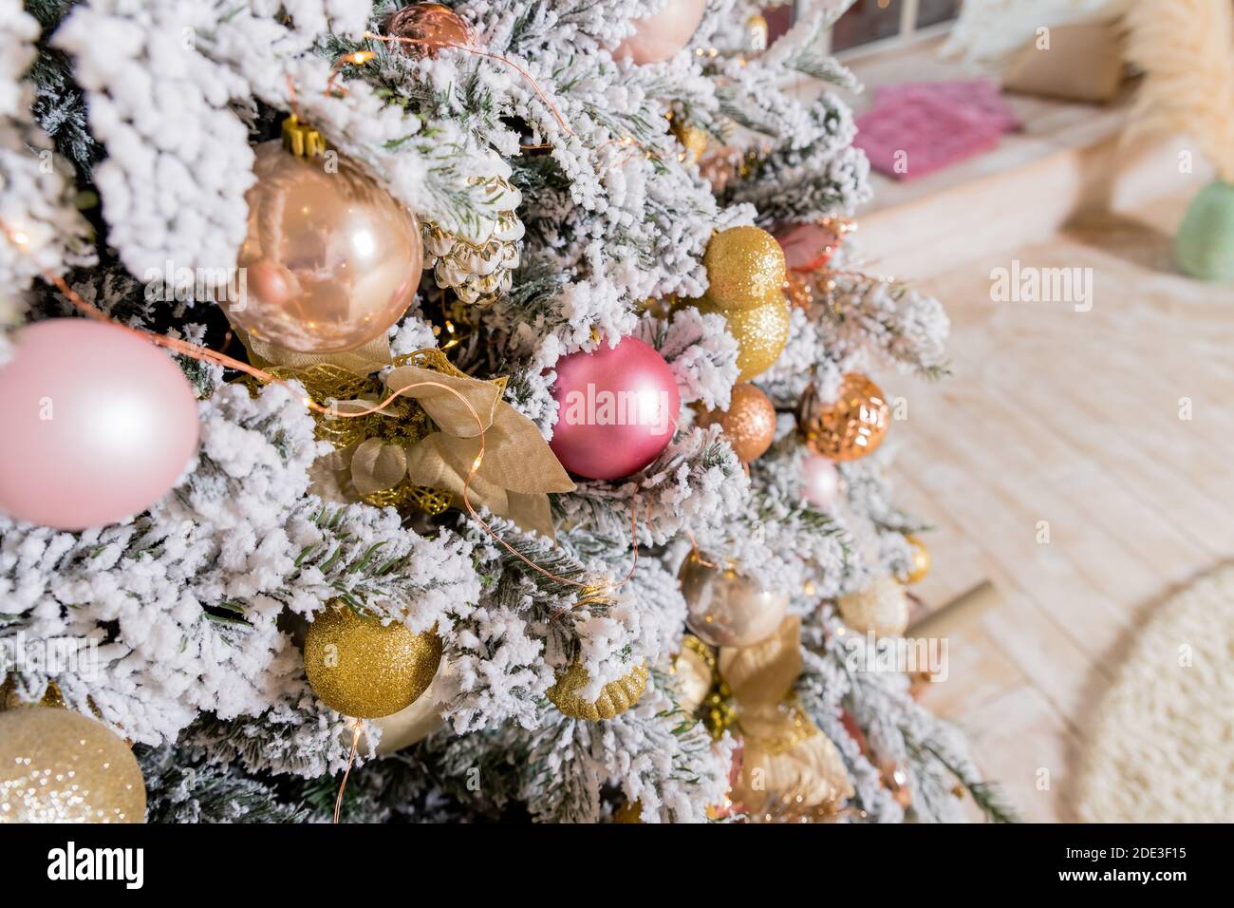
Q: I'd like the distance from the camera to the gold pinecone ornament at 479,250. I need it in cm.
A: 48.8 centimeters.
Q: Given the large champagne ball ornament at 322,251 and the magenta pink ball ornament at 613,409, return the one farther from the camera.
A: The magenta pink ball ornament.
Q: how wide the large champagne ball ornament at 322,251 is? I need it in cm.
A: 9.3 centimeters.
Q: What width must the gripper clear to close on the gold glitter ball ornament at 368,662? I need it in cm.
A: 6.4 centimeters.
Q: What's the distance from my viewpoint to the gold glitter ball ornament at 368,662? I need it in cm.
A: 49.4 centimeters.
